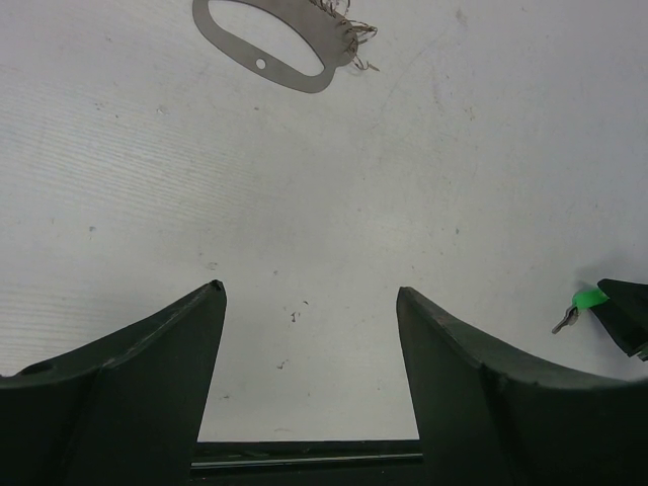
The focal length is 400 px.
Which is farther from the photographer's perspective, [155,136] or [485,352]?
[155,136]

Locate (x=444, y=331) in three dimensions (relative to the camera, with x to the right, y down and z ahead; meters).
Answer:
(0.030, 0.021, 0.097)

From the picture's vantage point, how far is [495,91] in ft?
1.433

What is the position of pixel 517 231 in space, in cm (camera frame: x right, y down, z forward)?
(23.0, -1.9, 46.4)

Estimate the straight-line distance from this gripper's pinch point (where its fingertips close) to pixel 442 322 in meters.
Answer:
0.058

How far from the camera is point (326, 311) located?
0.355m

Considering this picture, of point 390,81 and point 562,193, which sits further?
point 562,193

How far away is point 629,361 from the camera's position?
0.587 meters

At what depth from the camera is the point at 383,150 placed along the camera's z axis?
374mm

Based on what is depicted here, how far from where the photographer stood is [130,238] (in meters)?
0.282

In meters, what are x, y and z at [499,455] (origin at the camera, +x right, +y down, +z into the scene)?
(0.029, 0.034, 0.064)

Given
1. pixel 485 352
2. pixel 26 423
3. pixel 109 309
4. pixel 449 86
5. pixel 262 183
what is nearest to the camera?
pixel 26 423

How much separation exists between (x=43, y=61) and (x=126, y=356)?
264mm

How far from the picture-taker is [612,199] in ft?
1.800

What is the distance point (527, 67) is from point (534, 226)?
0.610ft

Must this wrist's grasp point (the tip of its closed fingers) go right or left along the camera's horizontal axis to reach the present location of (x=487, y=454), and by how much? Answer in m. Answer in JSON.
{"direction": "right", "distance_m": 0.034}

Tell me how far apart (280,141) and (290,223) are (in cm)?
6.8

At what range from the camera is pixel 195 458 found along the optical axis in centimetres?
31.1

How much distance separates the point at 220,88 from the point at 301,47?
81 mm

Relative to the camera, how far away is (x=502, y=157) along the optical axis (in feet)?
1.465

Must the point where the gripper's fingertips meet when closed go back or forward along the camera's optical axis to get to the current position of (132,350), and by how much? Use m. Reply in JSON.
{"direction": "back", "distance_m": 0.064}

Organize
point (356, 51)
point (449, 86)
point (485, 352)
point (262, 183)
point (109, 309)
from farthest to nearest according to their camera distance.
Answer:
point (449, 86) → point (356, 51) → point (262, 183) → point (109, 309) → point (485, 352)

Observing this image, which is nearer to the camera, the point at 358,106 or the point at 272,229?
the point at 272,229

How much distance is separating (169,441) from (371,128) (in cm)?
32.2

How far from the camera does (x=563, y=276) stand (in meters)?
0.507

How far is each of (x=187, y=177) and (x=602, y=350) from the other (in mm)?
594

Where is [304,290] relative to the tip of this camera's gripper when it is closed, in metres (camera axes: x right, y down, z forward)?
(-0.010, 0.020, 0.195)
